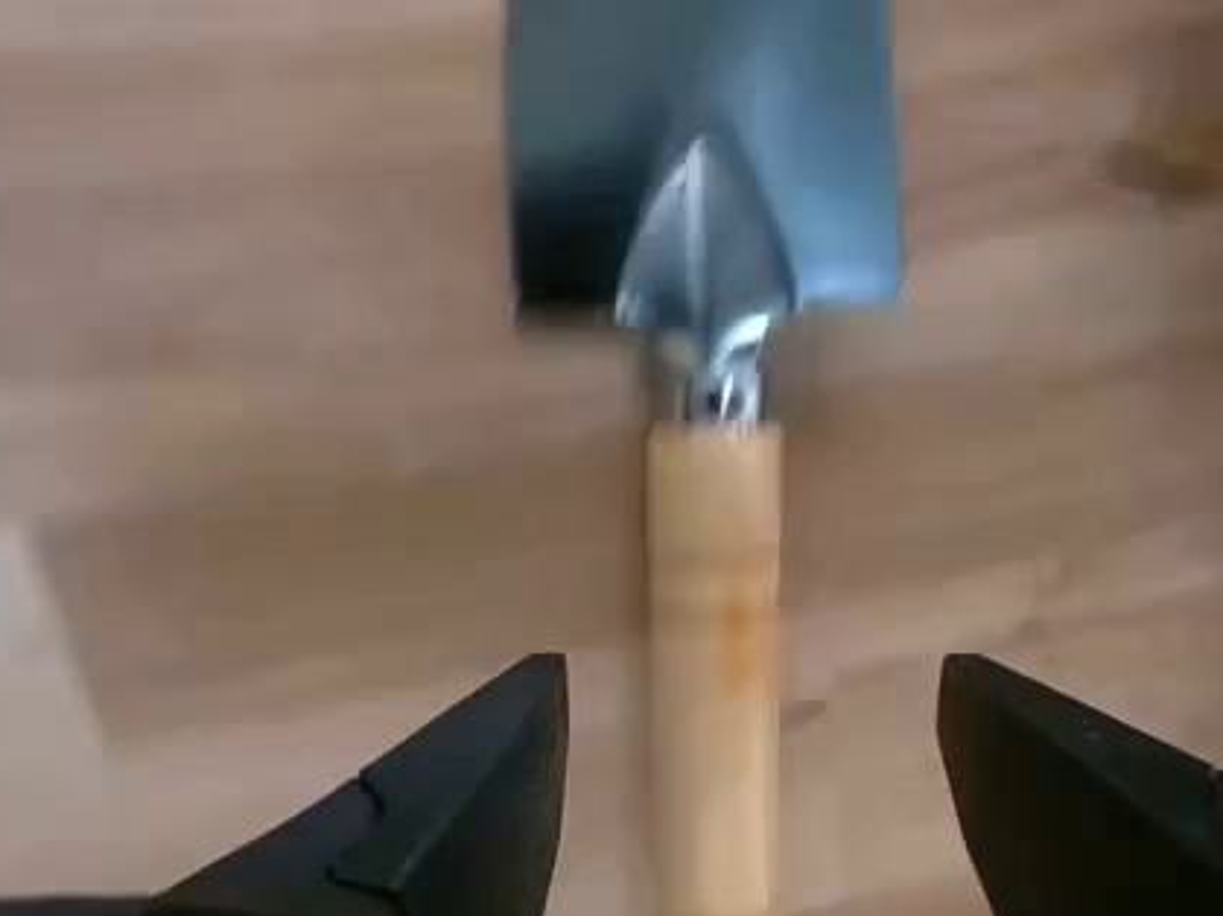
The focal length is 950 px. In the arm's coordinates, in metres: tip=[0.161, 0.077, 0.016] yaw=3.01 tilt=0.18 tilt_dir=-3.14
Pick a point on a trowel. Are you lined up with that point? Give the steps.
Trowel: pixel (699, 106)
Where the gripper would land: (739, 626)
Error right in the picture ≈ -0.003 m
Error up in the picture ≈ 0.063 m
Picture right, in the arm's axes = (cos(yaw), sin(yaw)) = (cos(3.01), sin(3.01)) = (-0.991, 0.131)
Picture up, in the arm's axes = (-sin(yaw), cos(yaw)) = (-0.131, -0.991)
Move = error right × picture right + error up × picture up = -0.003 × (-0.991, 0.131) + 0.063 × (-0.131, -0.991) = (-0.005, -0.063) m
Target = tip + move = (0.161, 0.077) + (-0.005, -0.063) = (0.156, 0.014) m
Length of the move = √((-0.005)² + (-0.063)²) = 0.063 m
Lined up (within 0.02 m)? 0.063 ≥ 0.02, so no
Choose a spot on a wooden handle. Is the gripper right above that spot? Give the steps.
Wooden handle: pixel (710, 465)
Where the gripper would land: (739, 626)
Error right in the picture ≈ -0.003 m
Error up in the picture ≈ 0.021 m
Picture right, in the arm's axes = (cos(yaw), sin(yaw)) = (cos(3.01), sin(3.01)) = (-0.991, 0.131)
Picture up, in the arm's axes = (-sin(yaw), cos(yaw)) = (-0.131, -0.991)
Move = error right × picture right + error up × picture up = -0.003 × (-0.991, 0.131) + 0.021 × (-0.131, -0.991) = (0.000, -0.021) m
Target = tip + move = (0.161, 0.077) + (0.000, -0.021) = (0.161, 0.056) m
Length of the move = √(0.000² + (-0.021)²) = 0.021 m
Lined up (within 0.02 m)? 0.021 ≥ 0.02, so no
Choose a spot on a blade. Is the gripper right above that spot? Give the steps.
Blade: pixel (704, 287)
Where the gripper would land: (739, 626)
Error right in the picture ≈ -0.004 m
Error up in the picture ≈ 0.042 m
Picture right, in the arm's axes = (cos(yaw), sin(yaw)) = (cos(3.01), sin(3.01)) = (-0.991, 0.131)
Picture up, in the arm's axes = (-sin(yaw), cos(yaw)) = (-0.131, -0.991)
Move = error right × picture right + error up × picture up = -0.004 × (-0.991, 0.131) + 0.042 × (-0.131, -0.991) = (-0.002, -0.042) m
Target = tip + move = (0.161, 0.077) + (-0.002, -0.042) = (0.159, 0.035) m
Length of the move = √((-0.002)² + (-0.042)²) = 0.042 m
Lined up (within 0.02 m)? 0.042 ≥ 0.02, so no
